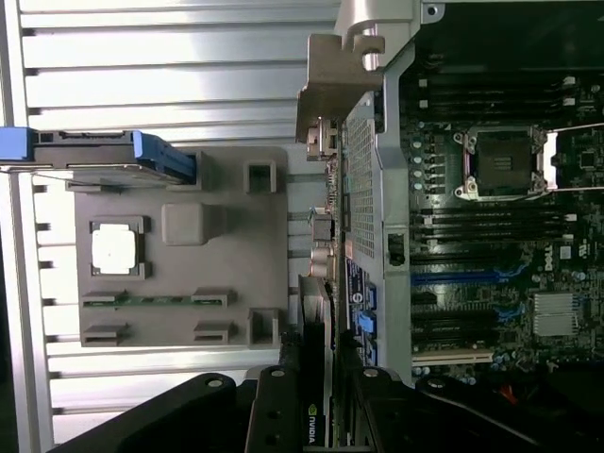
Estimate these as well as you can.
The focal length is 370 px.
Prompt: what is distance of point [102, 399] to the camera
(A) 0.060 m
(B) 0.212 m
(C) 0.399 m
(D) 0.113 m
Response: C

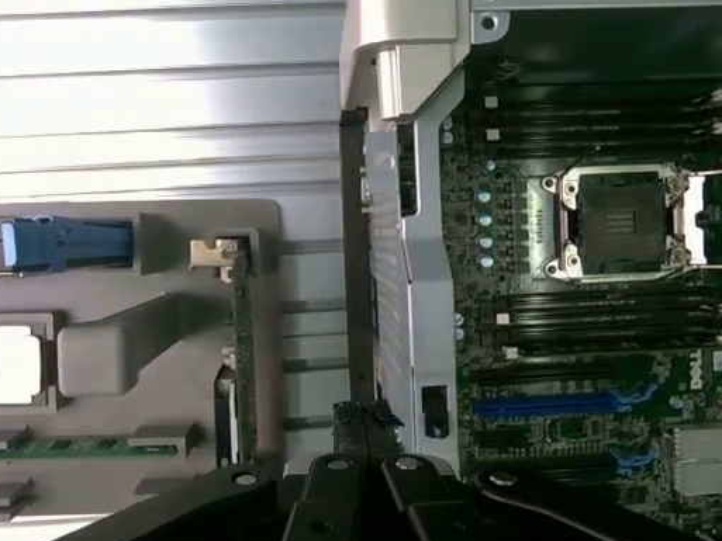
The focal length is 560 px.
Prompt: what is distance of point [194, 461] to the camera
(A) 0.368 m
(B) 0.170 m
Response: A

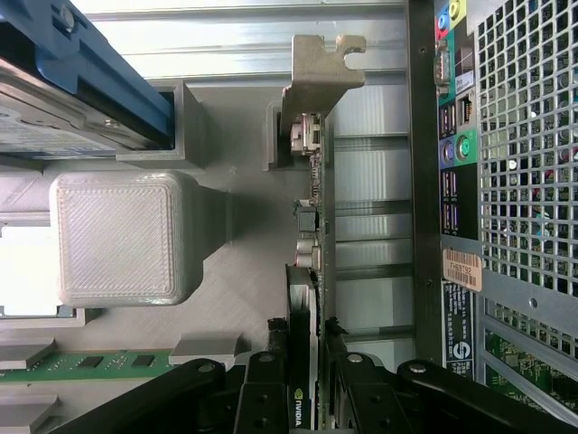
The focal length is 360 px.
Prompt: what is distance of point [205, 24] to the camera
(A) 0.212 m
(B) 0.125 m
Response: A

